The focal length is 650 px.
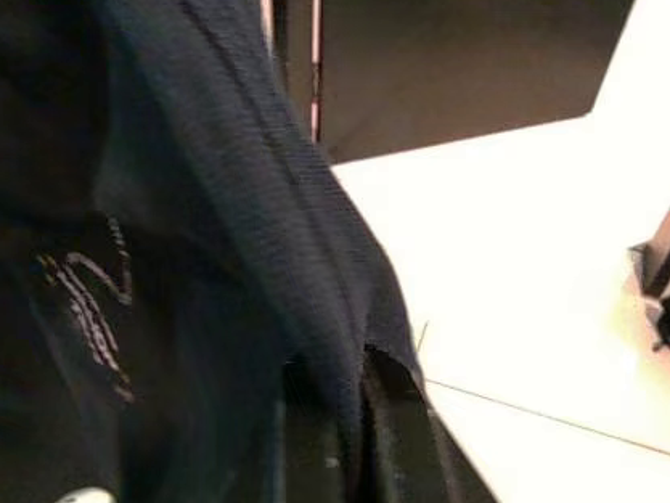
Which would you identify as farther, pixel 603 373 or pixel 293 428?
pixel 603 373

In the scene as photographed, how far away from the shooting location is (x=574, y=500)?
3.039 feet

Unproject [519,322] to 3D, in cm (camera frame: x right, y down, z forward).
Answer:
(31.1, 12.0, 113.1)

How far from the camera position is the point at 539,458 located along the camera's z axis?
96.9 centimetres

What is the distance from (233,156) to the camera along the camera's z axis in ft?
0.253

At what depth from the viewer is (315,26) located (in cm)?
120.4

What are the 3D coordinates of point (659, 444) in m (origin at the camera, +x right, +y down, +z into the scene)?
(0.467, 0.279, 0.967)

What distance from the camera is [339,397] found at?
7.5 centimetres

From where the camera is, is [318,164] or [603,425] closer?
[318,164]

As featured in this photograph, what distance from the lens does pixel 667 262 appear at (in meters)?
1.129

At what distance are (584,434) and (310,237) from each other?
3.354 feet

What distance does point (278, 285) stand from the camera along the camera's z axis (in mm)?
76

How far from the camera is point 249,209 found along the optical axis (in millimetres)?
77

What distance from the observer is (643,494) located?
930mm

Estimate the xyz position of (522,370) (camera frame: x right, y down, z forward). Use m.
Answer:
(0.298, 0.189, 1.058)

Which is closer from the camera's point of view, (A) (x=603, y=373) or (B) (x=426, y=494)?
(B) (x=426, y=494)

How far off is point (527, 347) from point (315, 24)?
67.9cm

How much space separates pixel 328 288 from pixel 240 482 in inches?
0.96

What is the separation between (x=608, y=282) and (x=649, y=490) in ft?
1.283

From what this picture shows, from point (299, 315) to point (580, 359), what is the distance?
1086mm

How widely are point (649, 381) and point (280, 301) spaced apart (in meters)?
1.097
